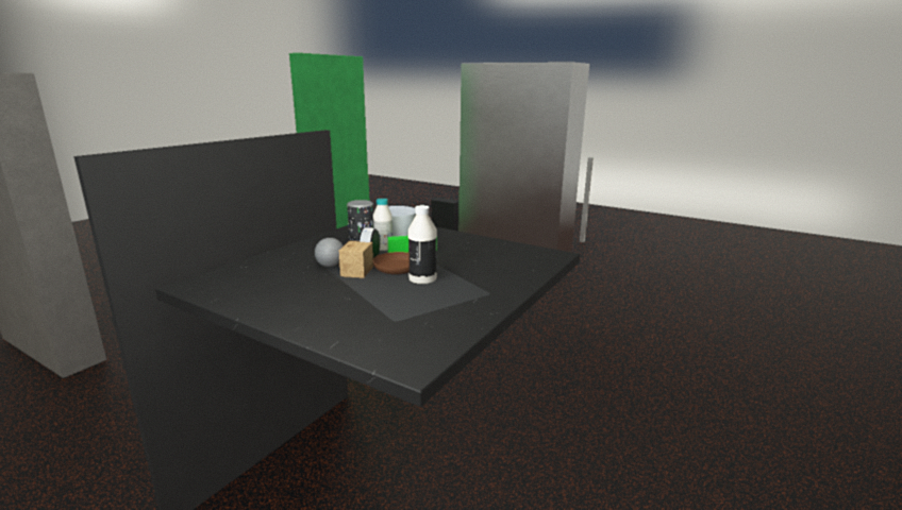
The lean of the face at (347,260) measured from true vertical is 0 deg.
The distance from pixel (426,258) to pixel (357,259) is 7 inches.
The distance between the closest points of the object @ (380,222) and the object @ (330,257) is 5 inches.
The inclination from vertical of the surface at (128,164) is 0 deg.
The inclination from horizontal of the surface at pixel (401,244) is 88 deg.
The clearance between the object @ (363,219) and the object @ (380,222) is 2 inches.
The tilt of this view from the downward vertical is 71 deg.
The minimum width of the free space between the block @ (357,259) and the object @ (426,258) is 4 inches.
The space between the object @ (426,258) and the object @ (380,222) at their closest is 8 inches.
